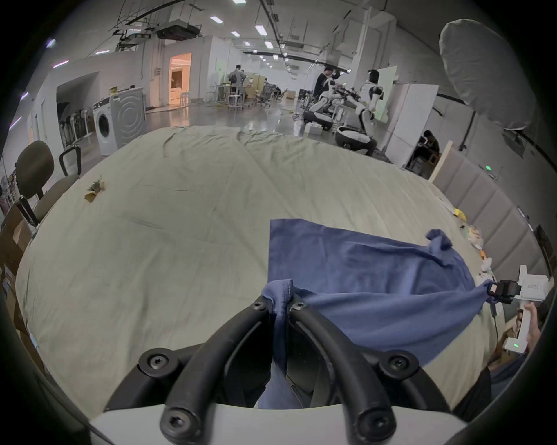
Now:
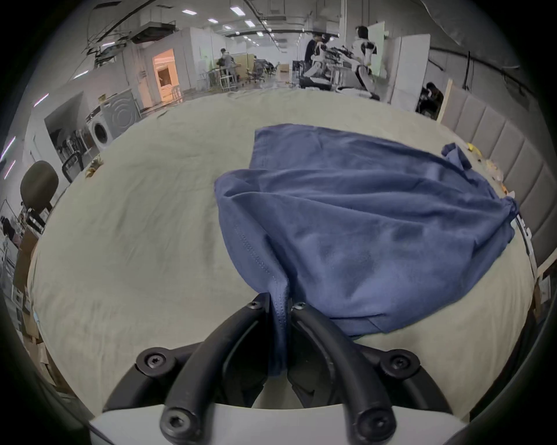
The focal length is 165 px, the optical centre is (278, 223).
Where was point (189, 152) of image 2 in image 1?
[204, 233]
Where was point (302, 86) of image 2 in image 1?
[305, 120]
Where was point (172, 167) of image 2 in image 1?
[189, 250]
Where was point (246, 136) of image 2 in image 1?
[259, 225]
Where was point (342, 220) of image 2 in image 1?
hidden
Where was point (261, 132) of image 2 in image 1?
[274, 227]
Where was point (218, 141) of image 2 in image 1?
[232, 226]
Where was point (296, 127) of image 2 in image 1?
[305, 224]
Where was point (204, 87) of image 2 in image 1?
[211, 99]
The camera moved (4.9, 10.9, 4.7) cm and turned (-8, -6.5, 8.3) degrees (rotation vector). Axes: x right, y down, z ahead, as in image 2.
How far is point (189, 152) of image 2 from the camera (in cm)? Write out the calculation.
Match in image 1: (204, 233)
Lens distortion: too large to triangulate
Depth ≈ 22.3 cm
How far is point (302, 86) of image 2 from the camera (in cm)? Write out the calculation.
Match in image 1: (305, 120)
Lens distortion: too large to triangulate
Depth ≈ 272.5 cm
